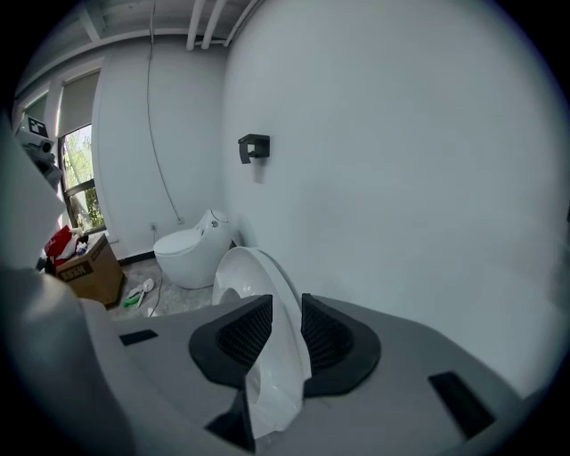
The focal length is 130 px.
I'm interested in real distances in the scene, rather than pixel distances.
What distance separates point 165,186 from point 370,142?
69.66 inches

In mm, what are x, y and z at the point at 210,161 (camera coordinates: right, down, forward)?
(-842, -754, 1310)

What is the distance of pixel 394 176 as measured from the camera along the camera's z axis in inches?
9.05

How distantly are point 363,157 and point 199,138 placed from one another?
1.63 meters

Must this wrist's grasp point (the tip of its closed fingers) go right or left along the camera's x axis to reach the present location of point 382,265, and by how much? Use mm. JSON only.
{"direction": "right", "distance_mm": 250}

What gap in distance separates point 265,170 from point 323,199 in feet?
1.27

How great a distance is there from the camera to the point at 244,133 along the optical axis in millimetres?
766

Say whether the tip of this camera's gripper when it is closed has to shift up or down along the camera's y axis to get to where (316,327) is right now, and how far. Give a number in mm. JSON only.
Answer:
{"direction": "down", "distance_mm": 18}

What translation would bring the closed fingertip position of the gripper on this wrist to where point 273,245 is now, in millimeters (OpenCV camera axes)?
(-58, 41, 635)

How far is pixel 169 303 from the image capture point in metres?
0.80

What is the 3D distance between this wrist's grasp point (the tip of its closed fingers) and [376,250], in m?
0.30

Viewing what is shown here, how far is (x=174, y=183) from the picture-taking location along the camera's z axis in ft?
3.88

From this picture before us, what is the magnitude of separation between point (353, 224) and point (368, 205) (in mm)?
68

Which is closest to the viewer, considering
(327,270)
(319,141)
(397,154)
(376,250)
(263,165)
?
(397,154)

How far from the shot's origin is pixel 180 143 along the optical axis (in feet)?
3.49

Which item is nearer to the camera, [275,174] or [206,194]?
[275,174]

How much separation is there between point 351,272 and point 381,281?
93mm

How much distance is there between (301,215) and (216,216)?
0.71 meters

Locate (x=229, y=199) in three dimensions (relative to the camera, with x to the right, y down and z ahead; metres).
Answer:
(-0.584, -0.307, 1.323)

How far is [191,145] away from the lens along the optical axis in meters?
1.13

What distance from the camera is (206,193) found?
1.42m

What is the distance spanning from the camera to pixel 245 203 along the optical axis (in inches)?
38.50

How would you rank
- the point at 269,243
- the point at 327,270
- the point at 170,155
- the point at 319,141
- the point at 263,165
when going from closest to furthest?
the point at 319,141 < the point at 327,270 < the point at 263,165 < the point at 269,243 < the point at 170,155

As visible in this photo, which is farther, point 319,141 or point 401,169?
point 319,141

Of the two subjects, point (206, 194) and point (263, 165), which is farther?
point (206, 194)

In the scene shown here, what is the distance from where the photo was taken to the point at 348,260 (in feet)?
1.22

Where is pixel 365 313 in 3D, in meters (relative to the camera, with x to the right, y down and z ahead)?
(0.049, 0.053, 0.067)
